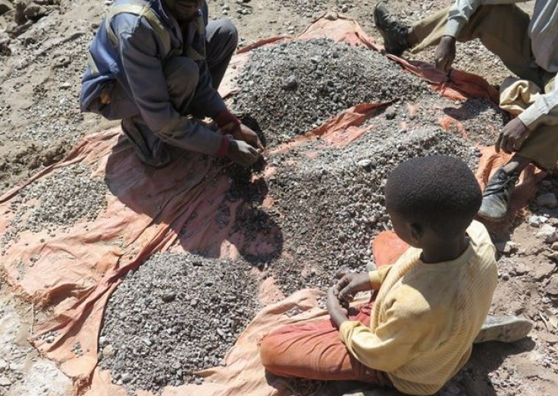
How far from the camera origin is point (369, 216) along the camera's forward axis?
8.91 ft

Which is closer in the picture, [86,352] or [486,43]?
[86,352]

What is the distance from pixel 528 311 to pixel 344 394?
945 millimetres

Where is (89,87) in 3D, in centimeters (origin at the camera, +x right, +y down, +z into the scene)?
(-97, -57, 293)

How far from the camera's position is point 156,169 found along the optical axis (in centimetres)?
316

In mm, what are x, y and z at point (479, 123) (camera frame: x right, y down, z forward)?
(1105, -411, 3145)

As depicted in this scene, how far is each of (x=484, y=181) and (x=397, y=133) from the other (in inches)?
20.1

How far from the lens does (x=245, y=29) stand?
4.26m

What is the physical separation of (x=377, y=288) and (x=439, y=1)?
9.59 ft

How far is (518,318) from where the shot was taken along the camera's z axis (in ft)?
7.52

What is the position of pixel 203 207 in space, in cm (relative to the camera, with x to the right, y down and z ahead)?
(-40, 5, 299)

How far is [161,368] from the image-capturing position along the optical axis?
7.77ft

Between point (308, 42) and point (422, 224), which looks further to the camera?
point (308, 42)

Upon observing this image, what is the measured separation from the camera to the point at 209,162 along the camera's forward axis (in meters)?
3.10

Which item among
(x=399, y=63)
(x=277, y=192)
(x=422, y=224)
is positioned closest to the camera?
(x=422, y=224)

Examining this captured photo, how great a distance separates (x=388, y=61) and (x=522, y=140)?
1097 mm

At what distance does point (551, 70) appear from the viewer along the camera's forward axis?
306 cm

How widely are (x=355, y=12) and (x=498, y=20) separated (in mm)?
1304

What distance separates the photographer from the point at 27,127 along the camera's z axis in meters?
3.76

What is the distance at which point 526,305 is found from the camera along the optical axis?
247 centimetres

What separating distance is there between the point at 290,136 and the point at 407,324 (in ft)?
5.81

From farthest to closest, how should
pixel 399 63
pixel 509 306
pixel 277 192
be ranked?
pixel 399 63
pixel 277 192
pixel 509 306

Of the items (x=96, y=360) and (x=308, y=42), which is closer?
(x=96, y=360)
